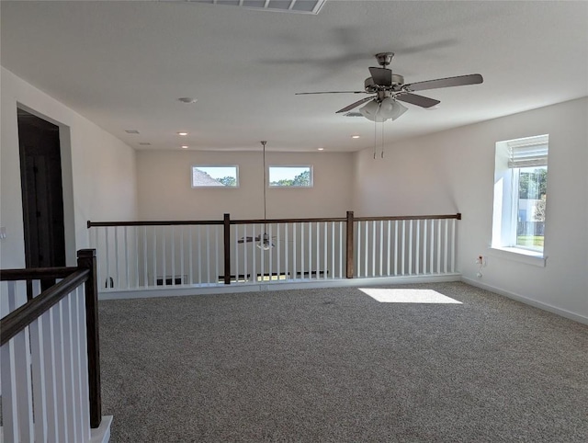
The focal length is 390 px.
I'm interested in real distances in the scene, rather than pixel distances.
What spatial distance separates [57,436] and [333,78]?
3013mm

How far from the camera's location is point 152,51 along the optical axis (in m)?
2.66

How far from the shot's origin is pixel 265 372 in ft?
9.67

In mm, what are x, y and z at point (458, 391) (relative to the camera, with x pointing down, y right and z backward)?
(1175, 1137, -2666)

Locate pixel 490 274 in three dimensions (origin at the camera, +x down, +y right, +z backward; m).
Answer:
(0.73, 2.71, -5.34)

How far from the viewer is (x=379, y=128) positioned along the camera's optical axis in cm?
598

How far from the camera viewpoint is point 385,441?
215cm

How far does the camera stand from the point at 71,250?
459 cm

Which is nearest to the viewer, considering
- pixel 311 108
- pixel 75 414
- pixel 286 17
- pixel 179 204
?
pixel 75 414

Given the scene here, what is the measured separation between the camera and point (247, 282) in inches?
211

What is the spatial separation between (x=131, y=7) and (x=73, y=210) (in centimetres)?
316

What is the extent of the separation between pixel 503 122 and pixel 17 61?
5168 mm

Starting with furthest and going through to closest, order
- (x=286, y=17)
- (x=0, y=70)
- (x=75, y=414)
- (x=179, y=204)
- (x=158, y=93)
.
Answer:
(x=179, y=204)
(x=158, y=93)
(x=0, y=70)
(x=286, y=17)
(x=75, y=414)

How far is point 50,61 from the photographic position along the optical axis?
9.32ft

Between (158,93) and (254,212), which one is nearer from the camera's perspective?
(158,93)

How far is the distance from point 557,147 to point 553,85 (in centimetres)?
103

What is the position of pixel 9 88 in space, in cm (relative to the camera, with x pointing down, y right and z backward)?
(-107, -228, -311)

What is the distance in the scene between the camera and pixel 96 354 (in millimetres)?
2143

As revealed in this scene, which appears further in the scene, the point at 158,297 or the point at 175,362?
the point at 158,297

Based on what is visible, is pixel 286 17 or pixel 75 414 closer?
pixel 75 414

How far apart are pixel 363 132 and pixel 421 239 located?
7.04ft

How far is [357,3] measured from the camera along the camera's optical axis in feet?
6.59

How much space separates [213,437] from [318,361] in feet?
3.79
